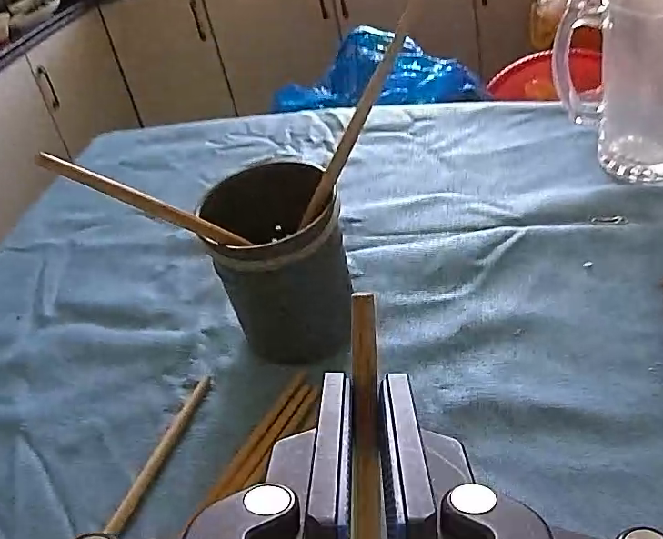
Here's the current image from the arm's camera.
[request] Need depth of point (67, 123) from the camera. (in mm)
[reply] 1398 millimetres
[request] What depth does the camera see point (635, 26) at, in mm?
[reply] 339 millimetres
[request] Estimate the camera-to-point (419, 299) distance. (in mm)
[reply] 368 millimetres
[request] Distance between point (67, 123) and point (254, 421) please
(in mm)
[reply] 1371 millimetres
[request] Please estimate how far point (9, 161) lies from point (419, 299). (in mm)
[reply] 1220 millimetres
